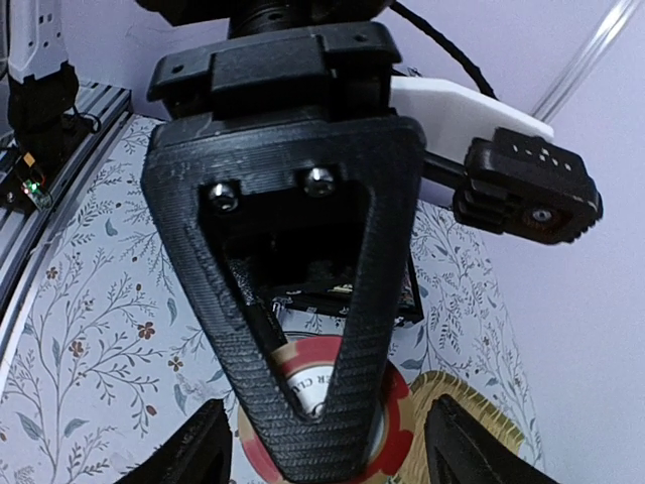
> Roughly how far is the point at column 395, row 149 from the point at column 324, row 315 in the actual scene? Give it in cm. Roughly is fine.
36 cm
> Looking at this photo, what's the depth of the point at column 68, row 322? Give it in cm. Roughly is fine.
27 cm
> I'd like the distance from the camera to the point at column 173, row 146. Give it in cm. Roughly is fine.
7 cm
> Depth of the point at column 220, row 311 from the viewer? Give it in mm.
68 mm
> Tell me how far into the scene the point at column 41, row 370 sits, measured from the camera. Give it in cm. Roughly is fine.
23 cm
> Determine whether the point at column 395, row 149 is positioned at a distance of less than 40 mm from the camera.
No
